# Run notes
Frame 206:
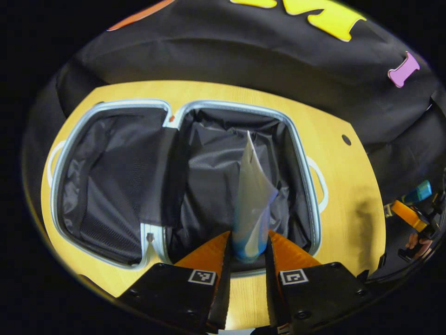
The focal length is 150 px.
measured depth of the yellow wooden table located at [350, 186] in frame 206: 30 cm
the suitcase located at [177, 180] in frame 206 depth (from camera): 19 cm
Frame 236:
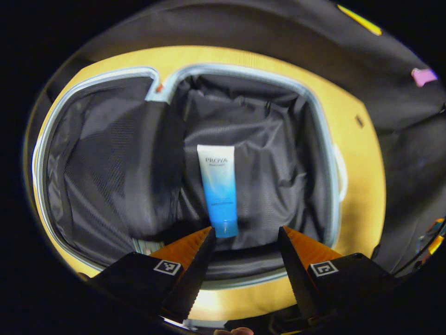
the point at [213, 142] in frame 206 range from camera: 27 cm
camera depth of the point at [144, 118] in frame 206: 22 cm
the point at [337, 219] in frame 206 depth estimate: 25 cm
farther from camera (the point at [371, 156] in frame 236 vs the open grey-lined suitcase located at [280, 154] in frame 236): the point at [371, 156] in frame 236
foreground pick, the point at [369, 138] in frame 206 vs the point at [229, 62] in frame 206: the point at [229, 62] in frame 206
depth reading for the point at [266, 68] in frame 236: 25 cm
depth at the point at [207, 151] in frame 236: 18 cm
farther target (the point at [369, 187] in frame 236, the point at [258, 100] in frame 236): the point at [369, 187] in frame 236
